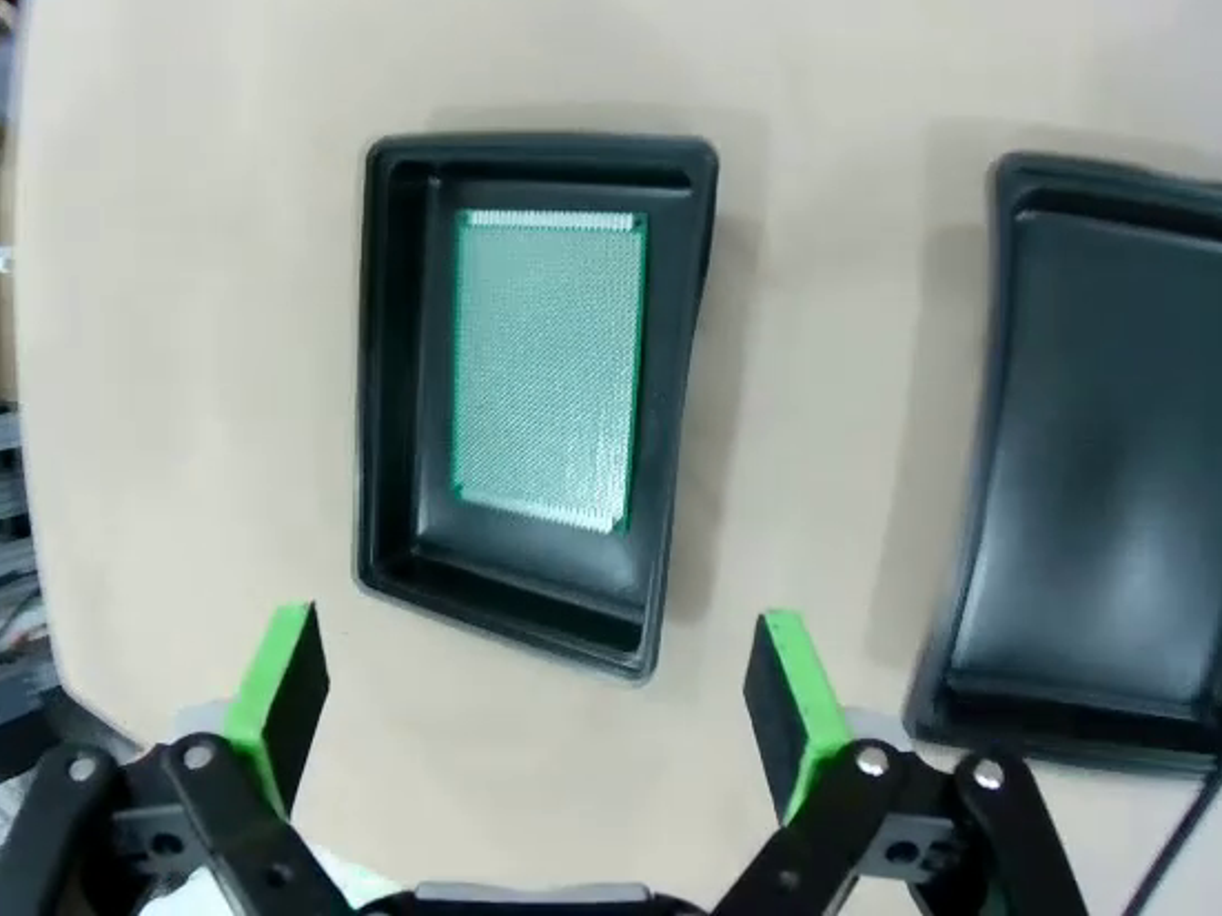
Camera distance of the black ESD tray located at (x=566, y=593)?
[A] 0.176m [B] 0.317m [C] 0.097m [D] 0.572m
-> B
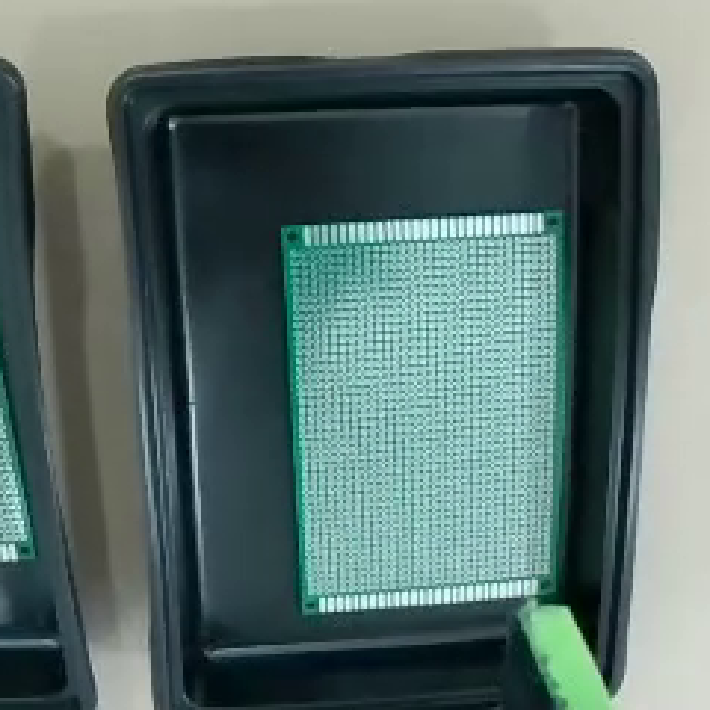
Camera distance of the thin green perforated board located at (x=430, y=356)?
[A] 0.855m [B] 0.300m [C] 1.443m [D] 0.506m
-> B
